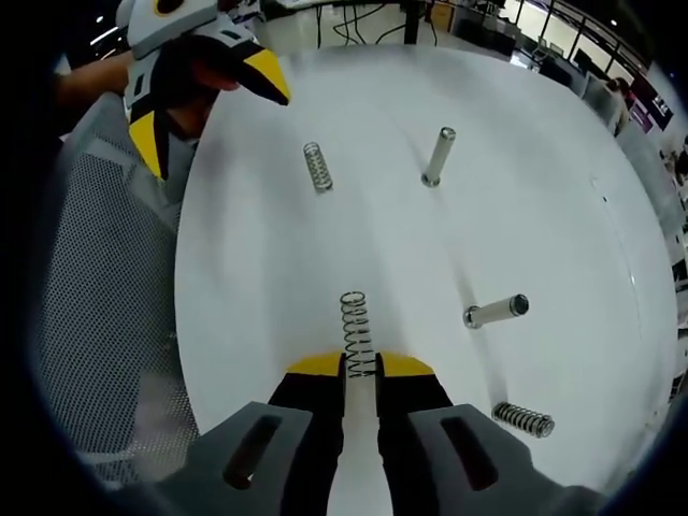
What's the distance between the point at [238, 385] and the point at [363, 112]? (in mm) 293 mm.
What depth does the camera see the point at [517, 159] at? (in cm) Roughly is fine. 20 cm.
